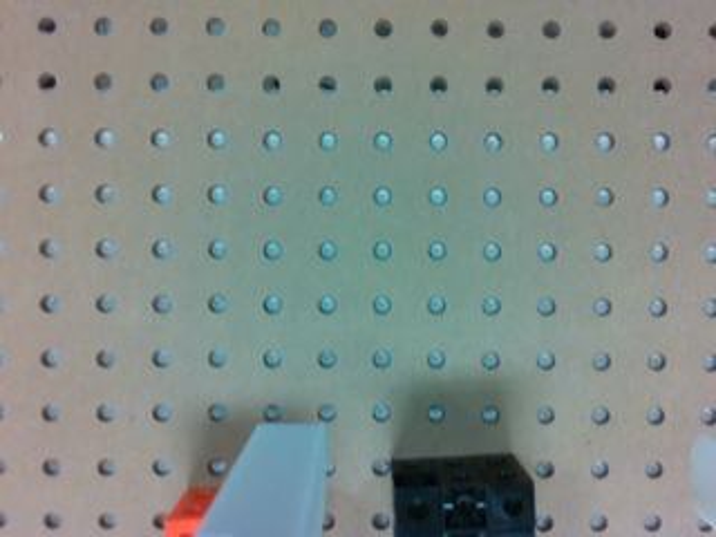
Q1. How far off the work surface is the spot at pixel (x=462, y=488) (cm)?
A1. 3.8

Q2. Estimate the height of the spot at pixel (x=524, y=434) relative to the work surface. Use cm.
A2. 0.0

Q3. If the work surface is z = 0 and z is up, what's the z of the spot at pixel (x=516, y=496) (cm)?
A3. 3.8

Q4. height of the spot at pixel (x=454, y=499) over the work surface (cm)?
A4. 3.7

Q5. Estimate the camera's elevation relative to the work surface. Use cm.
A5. 31.7

